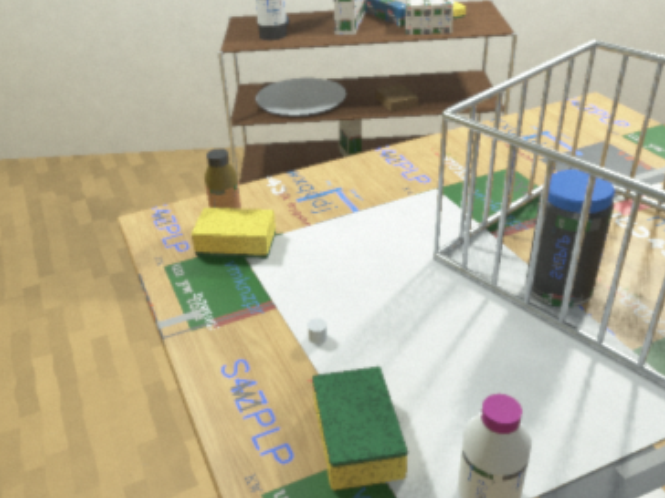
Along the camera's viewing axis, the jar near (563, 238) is 75.8 centimeters out.
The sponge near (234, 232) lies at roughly 89.9 centimeters from the camera.
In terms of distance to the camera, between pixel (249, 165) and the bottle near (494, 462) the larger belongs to pixel (249, 165).
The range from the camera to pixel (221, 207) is 95.1 centimeters.
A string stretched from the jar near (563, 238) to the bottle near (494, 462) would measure 30.1 centimeters.
